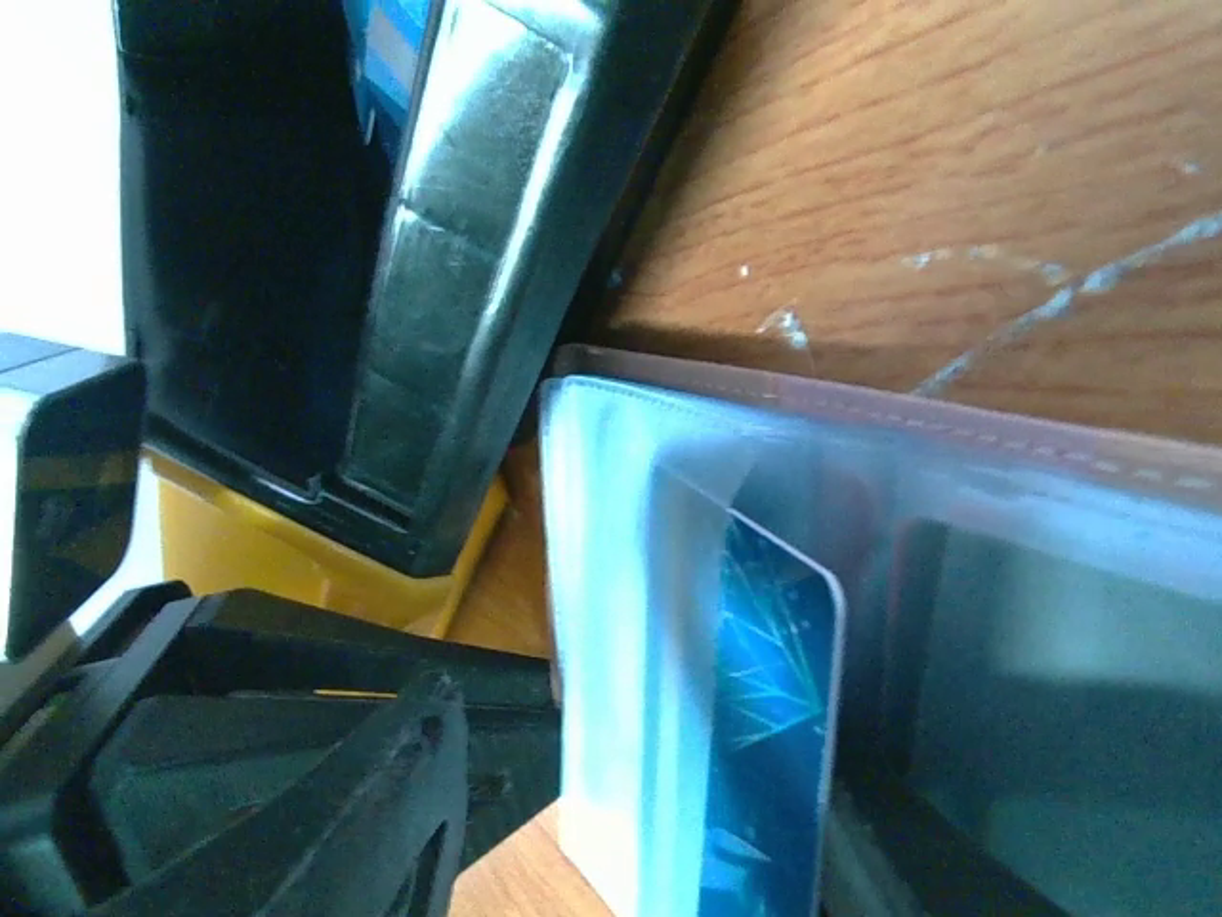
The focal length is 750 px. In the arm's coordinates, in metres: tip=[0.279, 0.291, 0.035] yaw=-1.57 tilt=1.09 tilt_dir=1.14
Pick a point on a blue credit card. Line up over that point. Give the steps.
Blue credit card: at (770, 887)
Where the gripper would land: (700, 689)
Error right in the image ≈ 0.021 m
Error up in the image ≈ -0.014 m
Image right, in the arm's axes = (cos(yaw), sin(yaw)) = (cos(-1.57), sin(-1.57)) = (0.001, -1.000)
Image up, in the arm's axes = (-sin(yaw), cos(yaw)) = (1.000, 0.001)
Move = error right · image right + error up · image up = 0.021 · (0.001, -1.000) + (-0.014) · (1.000, 0.001) = (-0.014, -0.021) m
New position = tip + move = (0.279, 0.291) + (-0.014, -0.021) = (0.265, 0.270) m
Distance to move = √((-0.014)² + (-0.021)²) = 0.025 m
Lined up before moving (within 0.02 m)? 0.025 ≥ 0.02, so no
